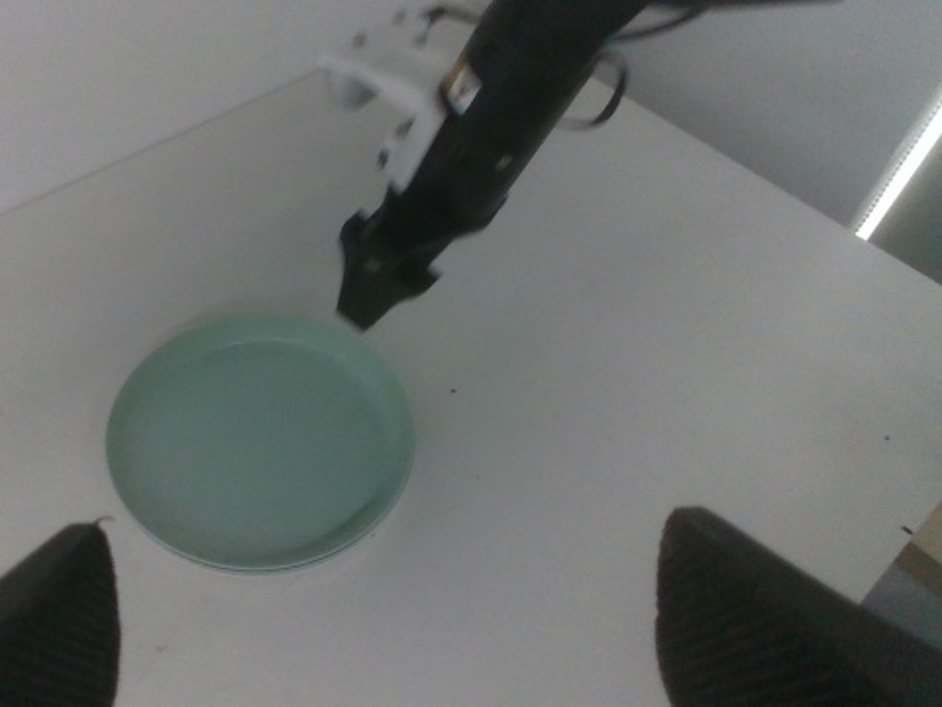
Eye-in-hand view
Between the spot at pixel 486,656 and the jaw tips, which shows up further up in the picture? the jaw tips
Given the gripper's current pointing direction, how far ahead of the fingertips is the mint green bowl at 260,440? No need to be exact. 40 centimetres
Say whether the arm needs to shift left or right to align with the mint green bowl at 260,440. left
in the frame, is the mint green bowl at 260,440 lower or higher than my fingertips higher
